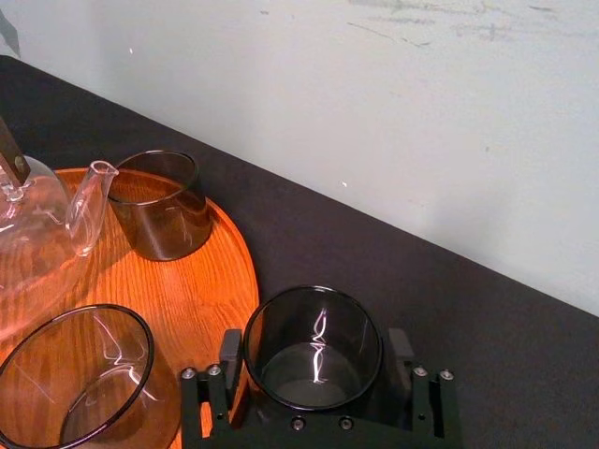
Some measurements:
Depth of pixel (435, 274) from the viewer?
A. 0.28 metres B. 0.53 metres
A. 0.28 metres
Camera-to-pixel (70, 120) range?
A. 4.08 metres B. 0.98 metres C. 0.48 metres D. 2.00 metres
C. 0.48 metres
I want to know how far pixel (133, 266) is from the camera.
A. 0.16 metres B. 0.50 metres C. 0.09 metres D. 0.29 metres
D. 0.29 metres
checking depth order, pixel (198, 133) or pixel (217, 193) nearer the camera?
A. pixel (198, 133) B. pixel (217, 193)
B. pixel (217, 193)
